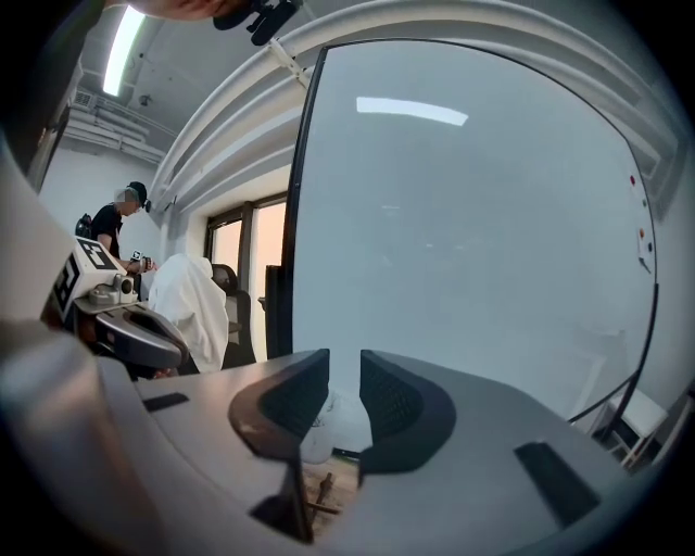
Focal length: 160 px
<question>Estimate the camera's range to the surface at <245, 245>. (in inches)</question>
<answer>57.2 in.</answer>
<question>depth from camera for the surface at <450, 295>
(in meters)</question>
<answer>0.170 m.</answer>
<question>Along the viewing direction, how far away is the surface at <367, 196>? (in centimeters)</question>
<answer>19.3 cm.</answer>
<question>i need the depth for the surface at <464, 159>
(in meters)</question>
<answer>0.162 m.</answer>
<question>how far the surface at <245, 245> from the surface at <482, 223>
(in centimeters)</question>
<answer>175.0 cm.</answer>
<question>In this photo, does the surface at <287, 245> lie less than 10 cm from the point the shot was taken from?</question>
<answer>No.</answer>
